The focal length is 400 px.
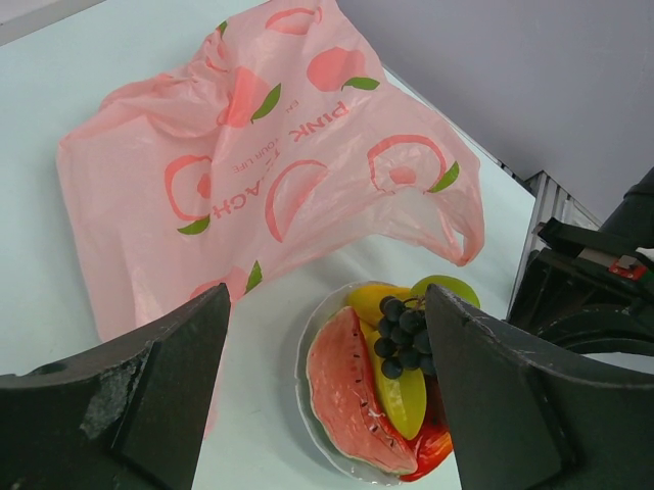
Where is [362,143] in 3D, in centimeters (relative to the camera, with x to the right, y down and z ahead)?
(2.8, -9.1, 34.8)

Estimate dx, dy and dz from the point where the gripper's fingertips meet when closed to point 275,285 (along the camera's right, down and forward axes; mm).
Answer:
(-61, 24, 303)

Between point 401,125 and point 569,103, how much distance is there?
51.0 cm

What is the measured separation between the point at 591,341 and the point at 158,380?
0.25m

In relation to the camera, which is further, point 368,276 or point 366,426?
point 368,276

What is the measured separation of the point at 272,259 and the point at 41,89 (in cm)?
32.8

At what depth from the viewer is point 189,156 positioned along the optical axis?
40.3 centimetres

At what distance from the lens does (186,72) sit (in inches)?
17.82

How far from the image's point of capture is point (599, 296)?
22.5 cm

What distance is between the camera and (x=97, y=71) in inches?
18.11

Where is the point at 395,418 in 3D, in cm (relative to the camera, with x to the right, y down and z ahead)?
(5.7, 14.9, 34.8)

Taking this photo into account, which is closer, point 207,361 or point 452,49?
point 207,361

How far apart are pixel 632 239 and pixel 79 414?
0.26 m

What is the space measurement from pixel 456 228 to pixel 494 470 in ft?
1.08

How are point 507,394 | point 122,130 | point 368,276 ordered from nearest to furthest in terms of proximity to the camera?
1. point 507,394
2. point 122,130
3. point 368,276

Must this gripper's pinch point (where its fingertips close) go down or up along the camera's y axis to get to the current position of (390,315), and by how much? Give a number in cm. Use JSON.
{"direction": "down", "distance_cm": 3.8}

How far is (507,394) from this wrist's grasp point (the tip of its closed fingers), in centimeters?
7.8

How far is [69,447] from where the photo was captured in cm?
6.2

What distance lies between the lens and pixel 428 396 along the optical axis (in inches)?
14.29

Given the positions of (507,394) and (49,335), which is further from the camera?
(49,335)

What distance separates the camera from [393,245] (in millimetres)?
554

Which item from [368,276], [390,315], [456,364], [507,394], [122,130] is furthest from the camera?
[368,276]

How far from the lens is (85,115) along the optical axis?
1.421 feet

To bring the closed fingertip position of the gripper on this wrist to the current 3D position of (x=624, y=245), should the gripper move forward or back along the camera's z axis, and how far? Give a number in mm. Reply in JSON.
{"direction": "forward", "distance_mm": 61}

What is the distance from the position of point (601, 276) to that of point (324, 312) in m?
0.26

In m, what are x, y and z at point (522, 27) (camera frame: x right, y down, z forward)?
(0.313, -0.360, 0.644)

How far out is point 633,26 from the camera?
1.912 ft
